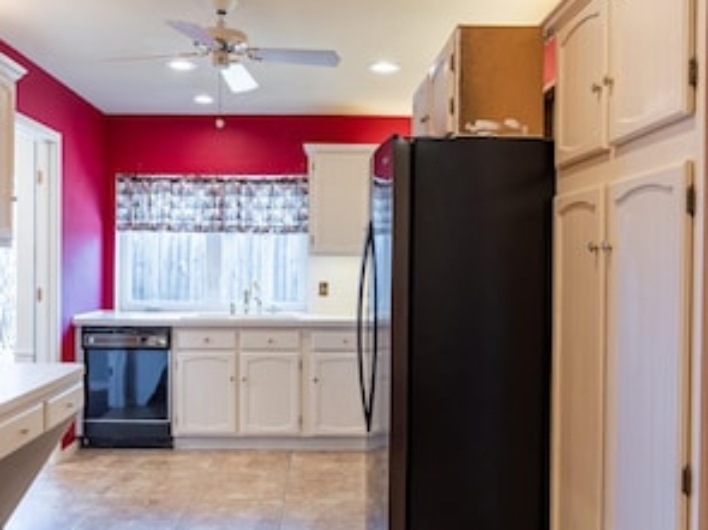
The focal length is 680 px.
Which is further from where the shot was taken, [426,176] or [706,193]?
[426,176]

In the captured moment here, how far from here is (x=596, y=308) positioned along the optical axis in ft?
6.49

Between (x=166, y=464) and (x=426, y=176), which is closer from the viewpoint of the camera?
(x=426, y=176)

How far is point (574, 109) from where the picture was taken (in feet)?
6.98

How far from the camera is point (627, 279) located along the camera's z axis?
1788 millimetres

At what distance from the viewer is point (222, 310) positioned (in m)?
5.34

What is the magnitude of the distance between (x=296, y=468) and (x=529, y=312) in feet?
8.34

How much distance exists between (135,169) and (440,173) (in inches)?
142

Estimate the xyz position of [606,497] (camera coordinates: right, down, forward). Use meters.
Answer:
(0.70, 0.65, 1.92)

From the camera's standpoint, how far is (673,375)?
157cm

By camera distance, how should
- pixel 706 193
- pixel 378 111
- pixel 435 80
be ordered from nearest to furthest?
pixel 706 193, pixel 435 80, pixel 378 111

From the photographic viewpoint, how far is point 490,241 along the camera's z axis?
2.34 meters

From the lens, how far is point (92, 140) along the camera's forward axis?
501 centimetres

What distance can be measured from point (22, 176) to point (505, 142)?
131 inches

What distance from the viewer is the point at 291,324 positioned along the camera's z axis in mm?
4711

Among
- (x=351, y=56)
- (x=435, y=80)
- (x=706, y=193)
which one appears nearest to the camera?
(x=706, y=193)

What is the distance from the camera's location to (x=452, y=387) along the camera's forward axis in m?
2.36

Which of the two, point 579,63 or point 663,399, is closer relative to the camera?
point 663,399

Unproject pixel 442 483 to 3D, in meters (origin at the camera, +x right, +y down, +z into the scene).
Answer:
(0.31, 0.76, 2.37)

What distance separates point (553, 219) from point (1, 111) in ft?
7.69

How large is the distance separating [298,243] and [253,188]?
1.84 ft

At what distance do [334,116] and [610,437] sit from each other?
3.89 m

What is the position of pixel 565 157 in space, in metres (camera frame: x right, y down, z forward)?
(0.67, -0.35, 2.21)
